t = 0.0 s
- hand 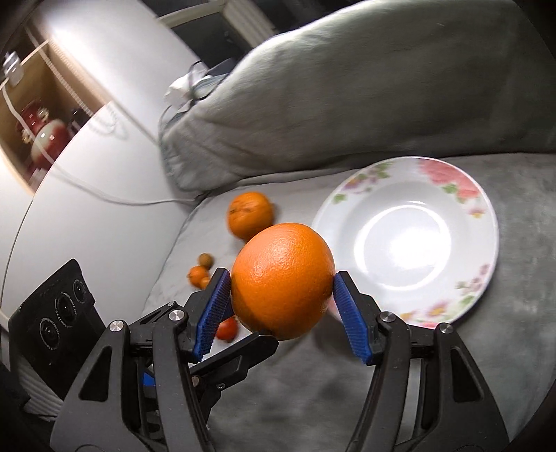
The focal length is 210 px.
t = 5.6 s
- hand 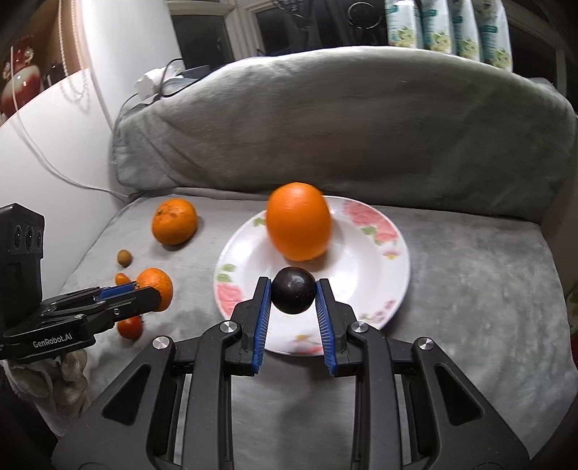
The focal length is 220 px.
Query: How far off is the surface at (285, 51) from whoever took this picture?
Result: about 80.8 centimeters
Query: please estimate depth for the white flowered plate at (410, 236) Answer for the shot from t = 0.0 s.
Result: about 17.4 centimeters
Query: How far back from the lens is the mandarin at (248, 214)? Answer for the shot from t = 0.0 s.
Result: about 28.6 centimeters
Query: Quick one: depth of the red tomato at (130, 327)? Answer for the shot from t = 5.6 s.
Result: about 18.0 centimeters
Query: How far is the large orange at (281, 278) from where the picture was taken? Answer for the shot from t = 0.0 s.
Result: about 10.5 centimeters
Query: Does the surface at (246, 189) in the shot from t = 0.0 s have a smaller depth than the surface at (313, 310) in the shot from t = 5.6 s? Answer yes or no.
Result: no
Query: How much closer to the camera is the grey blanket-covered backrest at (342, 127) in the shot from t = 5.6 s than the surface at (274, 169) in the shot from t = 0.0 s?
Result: 15.5 centimeters
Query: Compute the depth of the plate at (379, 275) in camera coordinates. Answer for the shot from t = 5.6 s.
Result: about 18.2 centimeters
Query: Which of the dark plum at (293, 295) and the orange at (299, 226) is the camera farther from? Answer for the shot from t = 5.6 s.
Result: the orange
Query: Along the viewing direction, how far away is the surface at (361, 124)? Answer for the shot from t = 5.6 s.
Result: about 21.0 centimeters
